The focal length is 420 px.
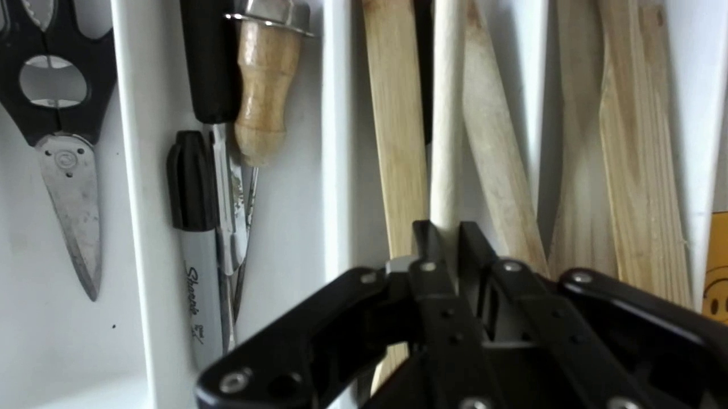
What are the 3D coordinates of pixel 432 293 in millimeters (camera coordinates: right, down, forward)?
(17, 23, 110)

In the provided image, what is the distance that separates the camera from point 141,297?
0.20m

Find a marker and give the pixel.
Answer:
[199, 284]

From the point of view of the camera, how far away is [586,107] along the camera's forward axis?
0.22 meters

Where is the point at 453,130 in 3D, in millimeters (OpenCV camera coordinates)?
(33, -29, 159)

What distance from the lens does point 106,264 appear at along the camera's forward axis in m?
0.24

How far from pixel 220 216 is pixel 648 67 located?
23.7cm

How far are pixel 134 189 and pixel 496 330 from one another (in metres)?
0.17

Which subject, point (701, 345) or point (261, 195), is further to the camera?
point (261, 195)

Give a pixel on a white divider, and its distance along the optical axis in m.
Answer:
[336, 142], 0.194 m

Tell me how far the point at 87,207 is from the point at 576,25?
0.920 feet

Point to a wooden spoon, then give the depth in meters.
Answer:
(448, 114), 0.159 meters

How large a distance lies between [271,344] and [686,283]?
224mm

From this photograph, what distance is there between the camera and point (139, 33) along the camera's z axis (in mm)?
191

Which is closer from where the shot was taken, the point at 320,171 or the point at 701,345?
the point at 701,345

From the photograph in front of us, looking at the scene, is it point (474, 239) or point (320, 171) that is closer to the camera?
point (474, 239)

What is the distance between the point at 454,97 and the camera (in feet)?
0.52

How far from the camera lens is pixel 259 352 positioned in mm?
91

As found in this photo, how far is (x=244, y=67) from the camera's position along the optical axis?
201 millimetres

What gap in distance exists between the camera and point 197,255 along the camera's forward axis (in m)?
0.22
